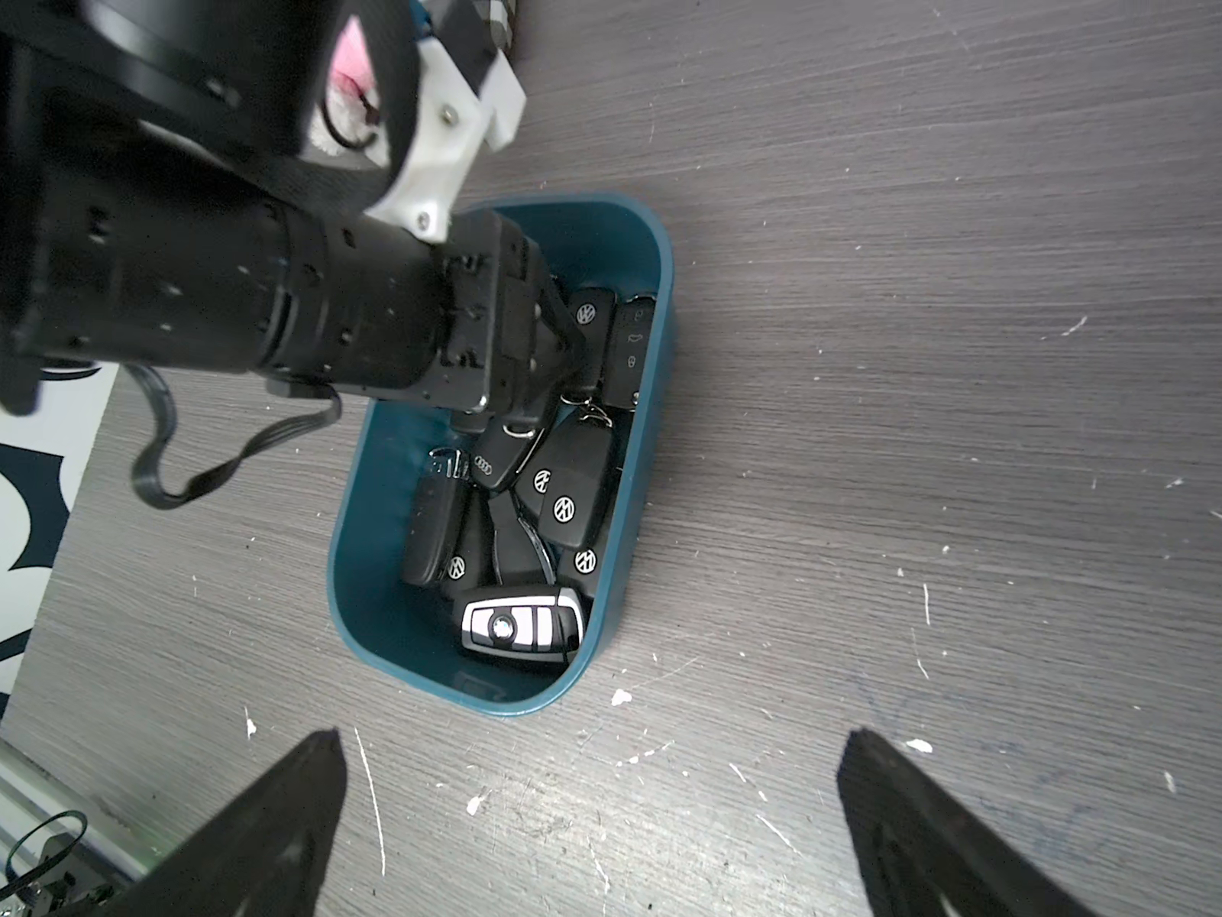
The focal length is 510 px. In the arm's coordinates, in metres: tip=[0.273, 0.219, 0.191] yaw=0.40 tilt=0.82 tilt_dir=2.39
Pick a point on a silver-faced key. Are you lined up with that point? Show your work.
Silver-faced key: pixel (523, 628)
Going straight down, the gripper lands at: (756, 668)
Gap right in the image ≈ -0.114 m
Gap up in the image ≈ 0.017 m
Image right, in the arm's axes = (cos(yaw), sin(yaw)) = (cos(0.40), sin(0.40)) = (0.921, 0.389)
Image up, in the arm's axes = (-sin(yaw), cos(yaw)) = (-0.389, 0.921)
Move = gap right × image right + gap up × image up = -0.114 × (0.921, 0.389) + 0.017 × (-0.389, 0.921) = (-0.112, -0.029) m
Goal = tip + move = (0.273, 0.219) + (-0.112, -0.029) = (0.161, 0.190) m
Length of the move = √((-0.112)² + (-0.029)²) = 0.116 m
Lined up (within 0.02 m)? 0.116 ≥ 0.02, so no
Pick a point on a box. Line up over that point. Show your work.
Box: pixel (349, 555)
Going straight down, the gripper lands at: (756, 668)
Gap right in the image ≈ -0.201 m
Gap up in the image ≈ 0.050 m
Image right, in the arm's axes = (cos(yaw), sin(yaw)) = (cos(0.40), sin(0.40)) = (0.921, 0.389)
Image up, in the arm's axes = (-sin(yaw), cos(yaw)) = (-0.389, 0.921)
Move = gap right × image right + gap up × image up = -0.201 × (0.921, 0.389) + 0.050 × (-0.389, 0.921) = (-0.205, -0.032) m
Goal = tip + move = (0.273, 0.219) + (-0.205, -0.032) = (0.068, 0.187) m
Length of the move = √((-0.205)² + (-0.032)²) = 0.207 m
Lined up already (within 0.02 m)? 0.207 ≥ 0.02, so no
